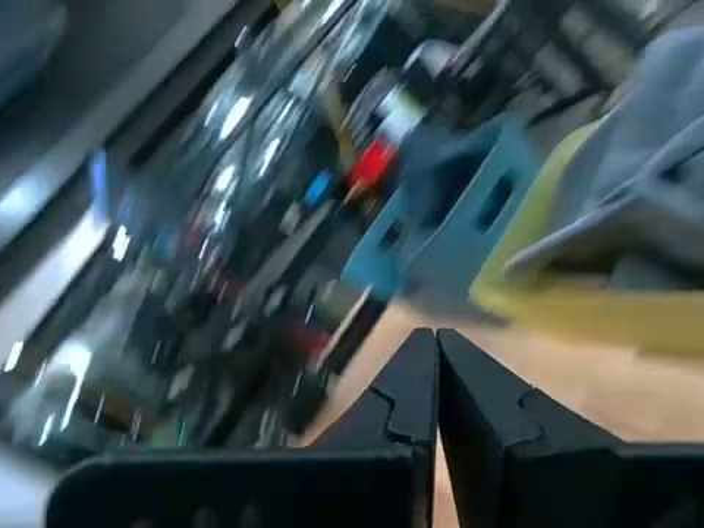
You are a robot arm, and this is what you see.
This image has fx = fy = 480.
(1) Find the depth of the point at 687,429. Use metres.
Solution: 0.239 metres
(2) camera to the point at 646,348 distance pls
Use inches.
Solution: 11.6 inches
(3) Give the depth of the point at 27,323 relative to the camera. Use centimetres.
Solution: 342.9 centimetres
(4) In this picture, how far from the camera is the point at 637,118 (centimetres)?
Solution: 32.5 centimetres
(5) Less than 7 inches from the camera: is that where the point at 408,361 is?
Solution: Yes
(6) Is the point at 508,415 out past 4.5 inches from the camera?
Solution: No
